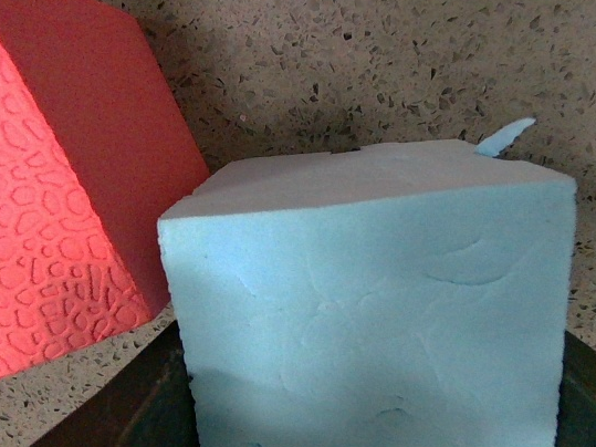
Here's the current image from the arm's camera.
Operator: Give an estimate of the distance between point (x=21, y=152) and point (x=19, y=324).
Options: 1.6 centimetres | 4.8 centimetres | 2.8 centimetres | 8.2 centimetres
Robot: 2.8 centimetres
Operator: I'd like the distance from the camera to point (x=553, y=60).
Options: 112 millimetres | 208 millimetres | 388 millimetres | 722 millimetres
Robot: 112 millimetres
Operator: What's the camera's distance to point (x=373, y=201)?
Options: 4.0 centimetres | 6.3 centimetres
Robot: 6.3 centimetres
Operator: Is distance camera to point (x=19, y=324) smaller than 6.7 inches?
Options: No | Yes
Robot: Yes
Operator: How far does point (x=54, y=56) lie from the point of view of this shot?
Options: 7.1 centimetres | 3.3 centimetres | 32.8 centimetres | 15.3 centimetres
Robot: 7.1 centimetres
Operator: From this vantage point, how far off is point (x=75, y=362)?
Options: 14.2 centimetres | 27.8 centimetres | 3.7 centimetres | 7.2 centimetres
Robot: 14.2 centimetres
